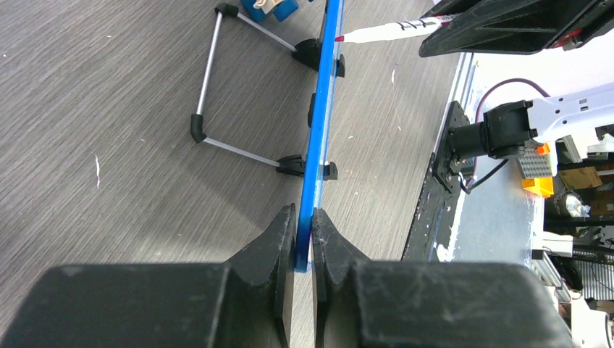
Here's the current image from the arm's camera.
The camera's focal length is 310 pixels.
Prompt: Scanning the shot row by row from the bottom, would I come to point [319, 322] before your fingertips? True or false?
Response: true

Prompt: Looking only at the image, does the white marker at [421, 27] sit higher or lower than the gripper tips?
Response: higher

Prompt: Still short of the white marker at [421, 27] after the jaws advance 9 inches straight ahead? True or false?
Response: false

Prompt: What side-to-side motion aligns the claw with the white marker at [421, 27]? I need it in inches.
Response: right by 3.0 inches

